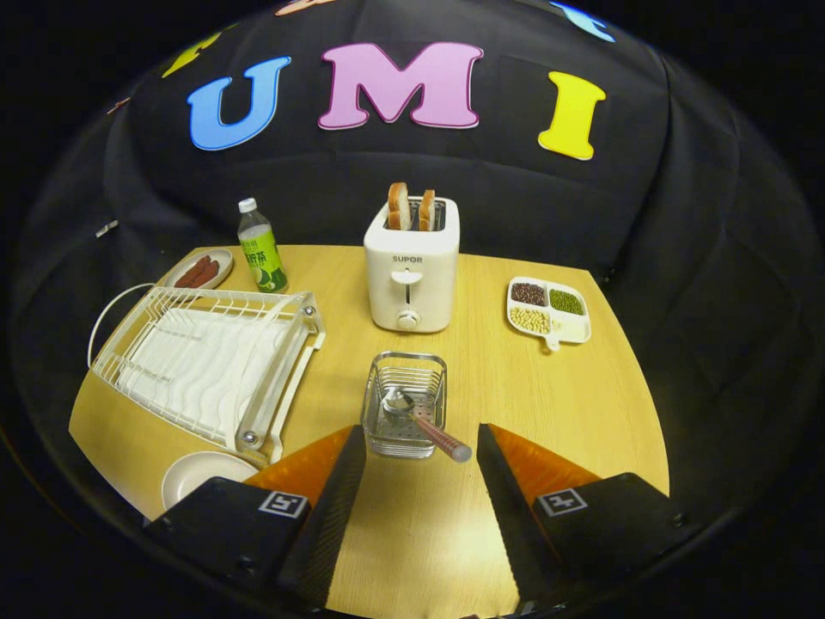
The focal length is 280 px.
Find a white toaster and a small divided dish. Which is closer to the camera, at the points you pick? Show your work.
White toaster: at (408, 254), depth ≈ 32.3 cm
Small divided dish: at (558, 325), depth ≈ 42.9 cm
Compare the depths: 32.3 < 42.9
Answer: white toaster
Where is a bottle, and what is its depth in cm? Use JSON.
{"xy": [256, 230], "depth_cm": 37.6}
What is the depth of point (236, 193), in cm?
54.5
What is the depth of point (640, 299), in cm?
69.2
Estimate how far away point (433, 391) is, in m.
0.309
